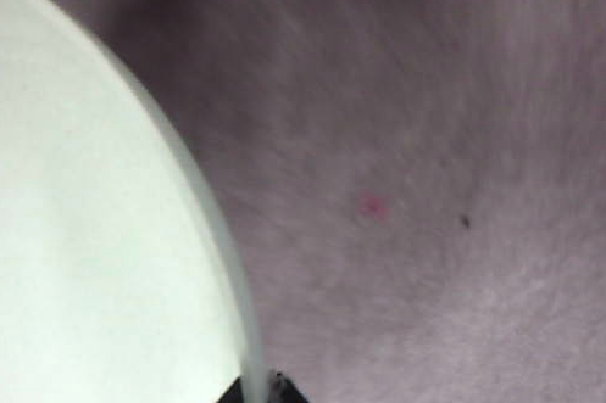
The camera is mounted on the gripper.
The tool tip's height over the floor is 11.3 centimetres.
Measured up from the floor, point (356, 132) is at 0.0 centimetres.
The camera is 23.4 centimetres above the floor.
